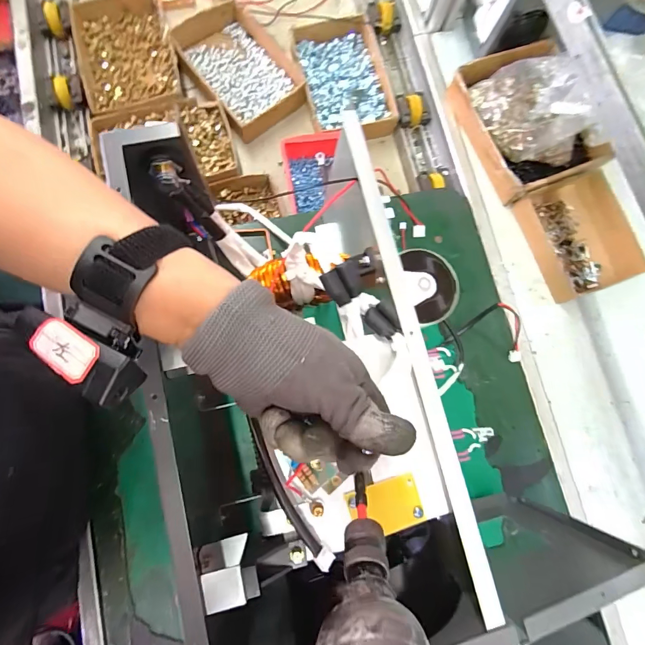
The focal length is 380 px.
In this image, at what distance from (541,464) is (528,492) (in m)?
0.042

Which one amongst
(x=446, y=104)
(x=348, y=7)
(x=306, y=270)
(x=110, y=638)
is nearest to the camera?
(x=306, y=270)

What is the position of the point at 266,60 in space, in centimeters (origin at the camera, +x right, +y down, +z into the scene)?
(-10.3, -47.8, 69.5)

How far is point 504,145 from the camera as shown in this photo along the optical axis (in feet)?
1.879

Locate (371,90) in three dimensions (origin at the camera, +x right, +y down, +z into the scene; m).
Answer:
(0.089, -0.417, 0.684)

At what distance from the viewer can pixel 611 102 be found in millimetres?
342

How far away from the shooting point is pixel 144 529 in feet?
1.534

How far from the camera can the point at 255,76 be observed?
2.265ft

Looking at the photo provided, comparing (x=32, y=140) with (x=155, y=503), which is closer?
(x=32, y=140)

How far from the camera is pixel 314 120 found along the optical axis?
2.195 feet

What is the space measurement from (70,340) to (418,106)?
0.663 m

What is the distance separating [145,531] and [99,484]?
81 mm

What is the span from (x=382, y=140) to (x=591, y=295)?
0.434m

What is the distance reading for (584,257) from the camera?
0.587 meters

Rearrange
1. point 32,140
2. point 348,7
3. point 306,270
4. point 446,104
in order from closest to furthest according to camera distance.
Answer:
point 32,140 → point 306,270 → point 446,104 → point 348,7

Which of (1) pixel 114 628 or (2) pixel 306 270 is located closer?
(2) pixel 306 270

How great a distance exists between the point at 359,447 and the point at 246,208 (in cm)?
44.4

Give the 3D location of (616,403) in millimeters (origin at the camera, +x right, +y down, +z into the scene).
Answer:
(432, 119, 559)

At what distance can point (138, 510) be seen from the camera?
0.471 meters

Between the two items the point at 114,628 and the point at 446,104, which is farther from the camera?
the point at 446,104

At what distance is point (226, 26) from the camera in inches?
27.38

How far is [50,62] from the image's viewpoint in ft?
2.093

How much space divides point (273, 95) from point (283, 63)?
6.1 cm
